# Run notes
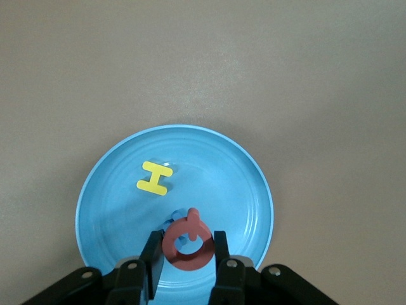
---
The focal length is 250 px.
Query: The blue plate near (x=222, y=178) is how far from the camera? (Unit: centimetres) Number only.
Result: 26.6
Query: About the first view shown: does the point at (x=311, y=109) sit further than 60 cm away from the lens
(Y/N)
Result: N
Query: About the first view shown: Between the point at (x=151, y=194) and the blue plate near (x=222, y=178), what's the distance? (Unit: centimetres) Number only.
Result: 7.8
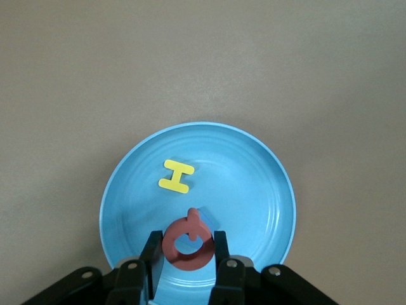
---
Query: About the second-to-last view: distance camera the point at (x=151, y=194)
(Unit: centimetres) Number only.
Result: 26.0
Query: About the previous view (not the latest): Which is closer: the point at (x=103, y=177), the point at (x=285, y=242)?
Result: point at (x=103, y=177)
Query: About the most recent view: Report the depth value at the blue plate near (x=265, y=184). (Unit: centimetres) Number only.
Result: 26.7
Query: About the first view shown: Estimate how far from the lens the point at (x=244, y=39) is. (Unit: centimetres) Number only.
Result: 26.2
